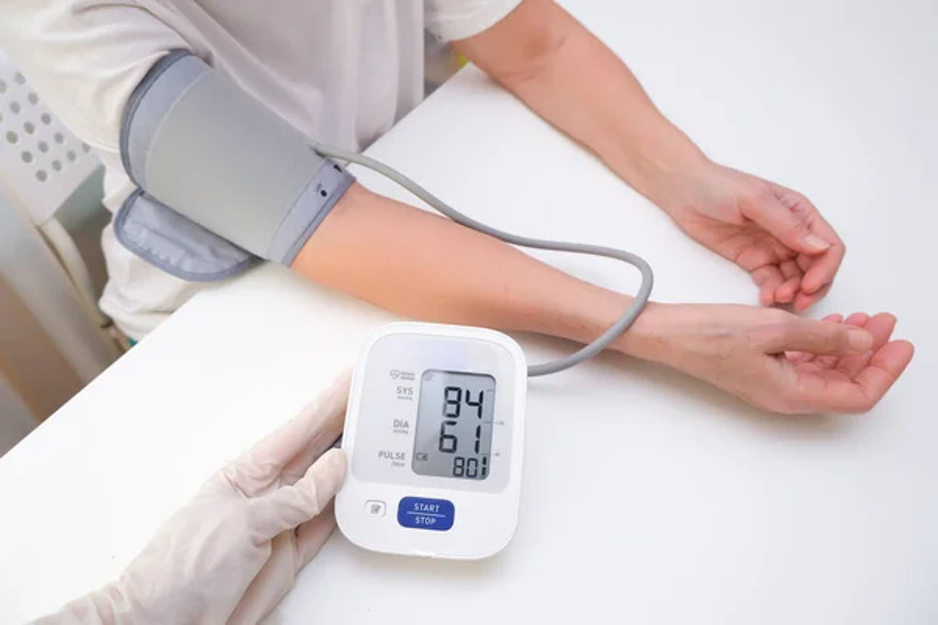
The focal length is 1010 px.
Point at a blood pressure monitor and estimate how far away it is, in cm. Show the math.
Position in the image: (433, 442)
Edges: (418, 555), (449, 327)
Span in pixels = sqrt((449 - 418)**2 + (555 - 327)**2) = 230 px
True span ~ 13.3 cm
Depth = focal length * true span / span in pixels = 1010 * 13.3 / 230 = 58.4 cm
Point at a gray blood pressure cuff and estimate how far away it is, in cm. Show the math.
Position in the image: (218, 177)
Edges: (130, 99), (299, 249)
Span in pixels = sqrt((299 - 130)**2 + (249 - 99)**2) = 226 px
True span ~ 14.2 cm
Depth = focal length * true span / span in pixels = 1010 * 14.2 / 226 = 63.5 cm
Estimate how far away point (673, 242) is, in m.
0.715
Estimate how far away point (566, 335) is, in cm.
65.0
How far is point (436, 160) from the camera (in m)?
0.756
